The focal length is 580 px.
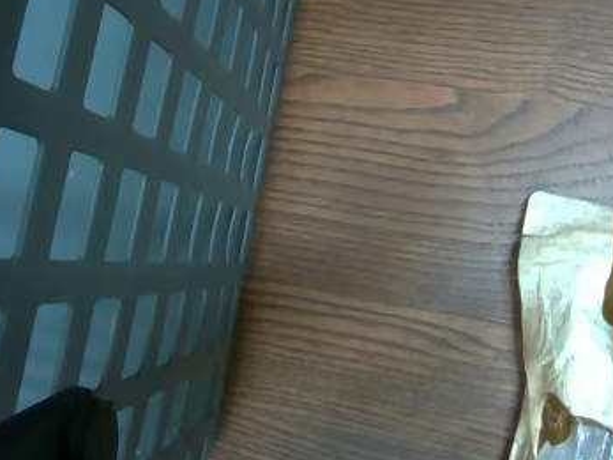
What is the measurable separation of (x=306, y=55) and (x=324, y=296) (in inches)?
5.44

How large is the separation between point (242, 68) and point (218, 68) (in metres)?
0.03

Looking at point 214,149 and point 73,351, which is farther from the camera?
point 214,149

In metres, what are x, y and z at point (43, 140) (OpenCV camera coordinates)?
(-0.054, -0.019, 0.127)

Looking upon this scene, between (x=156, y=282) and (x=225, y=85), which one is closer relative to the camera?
(x=156, y=282)

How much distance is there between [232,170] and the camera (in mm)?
254

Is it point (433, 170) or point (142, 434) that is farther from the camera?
point (433, 170)

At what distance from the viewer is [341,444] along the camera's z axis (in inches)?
12.26

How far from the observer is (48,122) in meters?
0.13

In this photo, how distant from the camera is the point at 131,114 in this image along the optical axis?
159 millimetres

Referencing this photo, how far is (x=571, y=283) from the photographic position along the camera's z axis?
0.26 metres

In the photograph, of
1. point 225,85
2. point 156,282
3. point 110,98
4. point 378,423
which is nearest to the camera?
point 110,98

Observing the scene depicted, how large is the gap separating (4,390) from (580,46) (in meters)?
0.30

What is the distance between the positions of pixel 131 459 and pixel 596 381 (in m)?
0.19

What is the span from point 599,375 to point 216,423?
7.75 inches

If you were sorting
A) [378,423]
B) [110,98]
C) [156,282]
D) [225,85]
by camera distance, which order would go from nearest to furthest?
[110,98]
[156,282]
[225,85]
[378,423]

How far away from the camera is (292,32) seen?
33.3cm

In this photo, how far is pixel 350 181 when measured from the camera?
0.32 metres

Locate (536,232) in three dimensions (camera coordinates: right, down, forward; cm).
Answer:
(11.6, 0.1, 27.9)

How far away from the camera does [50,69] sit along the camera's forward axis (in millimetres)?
124

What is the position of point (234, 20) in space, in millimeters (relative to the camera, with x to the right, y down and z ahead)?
(-26, -78, 217)

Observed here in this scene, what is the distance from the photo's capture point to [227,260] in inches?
10.66

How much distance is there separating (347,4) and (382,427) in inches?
9.34
